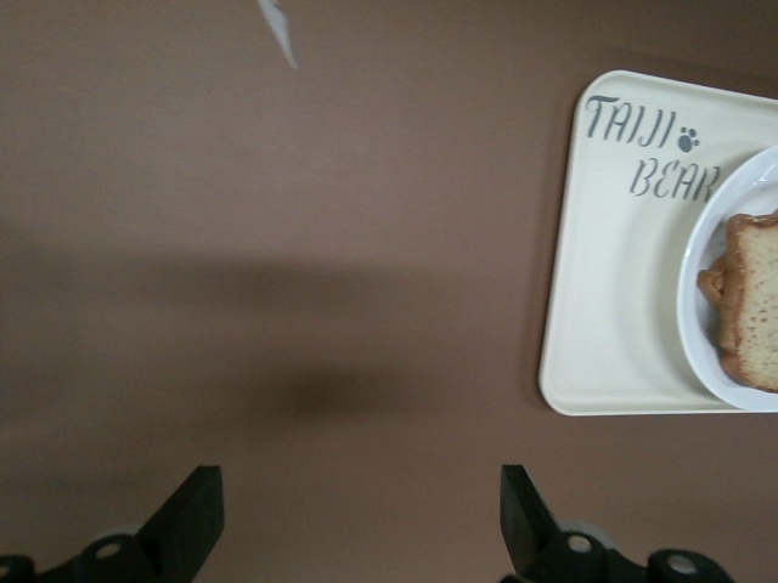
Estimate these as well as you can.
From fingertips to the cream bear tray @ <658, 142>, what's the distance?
From the end effector fingertips to the cream bear tray @ <658, 142> it is 34.7 cm.
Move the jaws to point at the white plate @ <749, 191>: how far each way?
Aiming the tool tip at the white plate @ <749, 191> without moving forward requires 29.5 cm to the right and 12.8 cm up.
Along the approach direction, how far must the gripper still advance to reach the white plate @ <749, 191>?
Only counting the approach direction, the white plate @ <749, 191> is forward of the fingertip plane by 22.2 cm.
